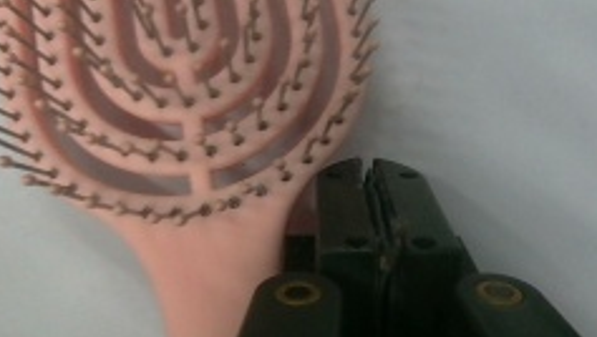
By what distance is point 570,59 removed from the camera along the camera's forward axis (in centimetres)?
11.3

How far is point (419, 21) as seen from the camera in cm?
11.4

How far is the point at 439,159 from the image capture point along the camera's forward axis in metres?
0.11

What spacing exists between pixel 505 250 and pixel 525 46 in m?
0.04

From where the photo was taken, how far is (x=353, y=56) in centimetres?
10.4

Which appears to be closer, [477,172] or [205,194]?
[205,194]

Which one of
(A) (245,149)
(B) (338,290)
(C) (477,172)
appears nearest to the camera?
(B) (338,290)

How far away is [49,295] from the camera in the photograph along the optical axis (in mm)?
107

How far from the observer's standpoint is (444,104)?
0.11m

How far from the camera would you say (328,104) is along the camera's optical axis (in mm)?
101

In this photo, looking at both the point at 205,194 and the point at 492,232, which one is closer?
the point at 205,194

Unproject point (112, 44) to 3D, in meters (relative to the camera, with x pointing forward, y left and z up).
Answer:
(0.101, 0.034, 0.023)

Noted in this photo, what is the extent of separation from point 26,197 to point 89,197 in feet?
0.08

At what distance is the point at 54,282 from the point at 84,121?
33 millimetres

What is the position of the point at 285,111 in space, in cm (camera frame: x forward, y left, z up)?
(9.9, 0.2, 1.0)

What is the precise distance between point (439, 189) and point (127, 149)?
0.06 meters

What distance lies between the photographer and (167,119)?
3.83 inches

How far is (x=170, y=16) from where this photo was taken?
10.3 cm

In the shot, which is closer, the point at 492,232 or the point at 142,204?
the point at 142,204

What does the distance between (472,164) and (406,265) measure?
47mm

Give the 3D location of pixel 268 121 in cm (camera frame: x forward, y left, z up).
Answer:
(9.8, 0.5, 0.8)

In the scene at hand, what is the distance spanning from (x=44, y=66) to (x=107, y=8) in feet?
0.05

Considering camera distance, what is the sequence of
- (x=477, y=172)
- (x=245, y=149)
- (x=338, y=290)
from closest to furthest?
(x=338, y=290) → (x=245, y=149) → (x=477, y=172)
